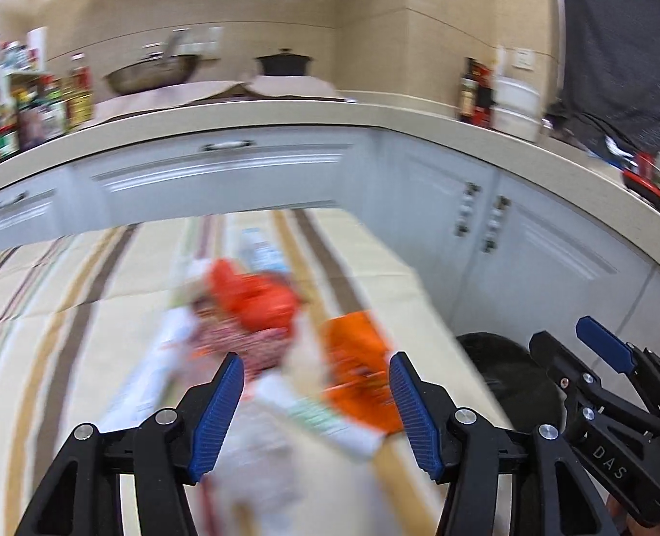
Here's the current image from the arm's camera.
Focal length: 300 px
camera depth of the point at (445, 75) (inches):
32.4
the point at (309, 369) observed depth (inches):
8.7
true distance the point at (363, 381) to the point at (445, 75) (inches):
41.5
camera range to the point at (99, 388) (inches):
6.8
